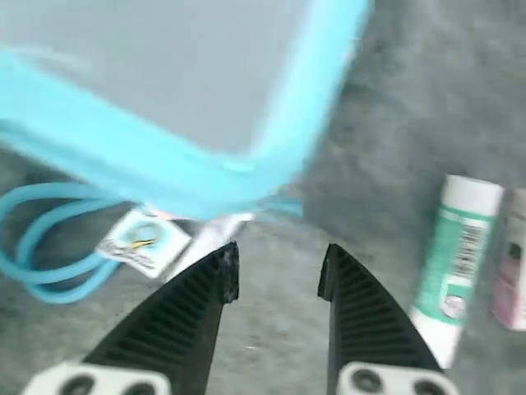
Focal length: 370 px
- How wide does the tag measure (cm)? Digits only.
= 3
- Estimate how far from the lens the tag is. [cm] Digits only.
= 16
- Camera-to-glue stick range (cm)? Digits only.
= 15
